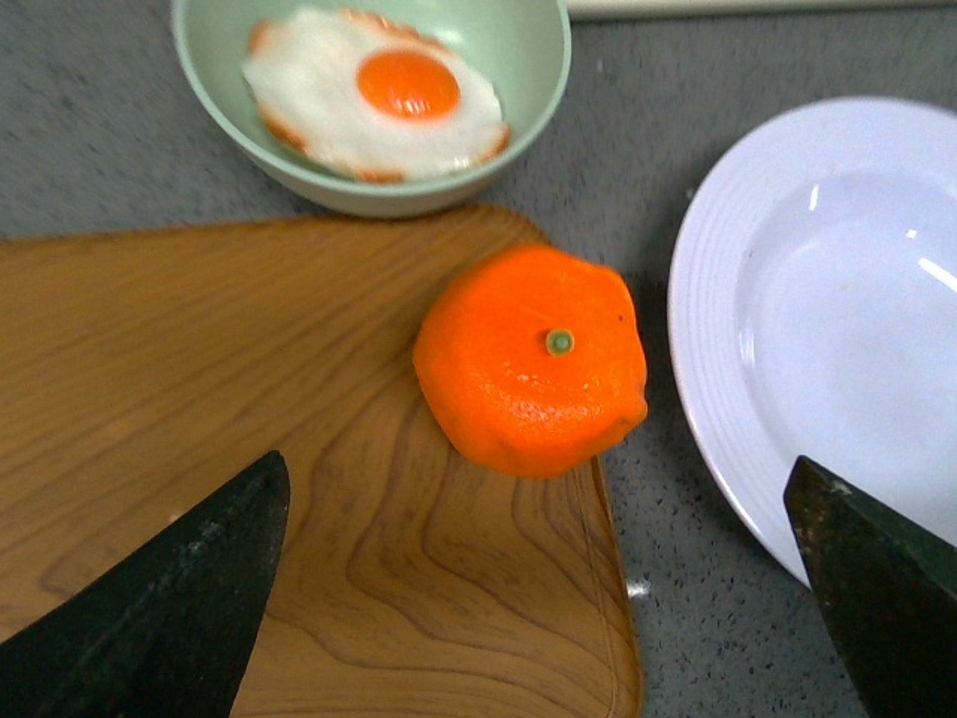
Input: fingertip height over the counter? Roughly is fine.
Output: 12 centimetres
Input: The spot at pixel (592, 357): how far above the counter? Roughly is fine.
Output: 7 centimetres
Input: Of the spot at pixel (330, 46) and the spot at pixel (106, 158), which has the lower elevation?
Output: The spot at pixel (106, 158)
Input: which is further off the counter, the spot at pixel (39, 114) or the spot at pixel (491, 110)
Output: The spot at pixel (491, 110)
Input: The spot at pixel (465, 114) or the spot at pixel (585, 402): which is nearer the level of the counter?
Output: The spot at pixel (465, 114)
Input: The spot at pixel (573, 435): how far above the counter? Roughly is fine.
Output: 6 centimetres
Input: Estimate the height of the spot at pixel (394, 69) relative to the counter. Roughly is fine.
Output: 3 centimetres
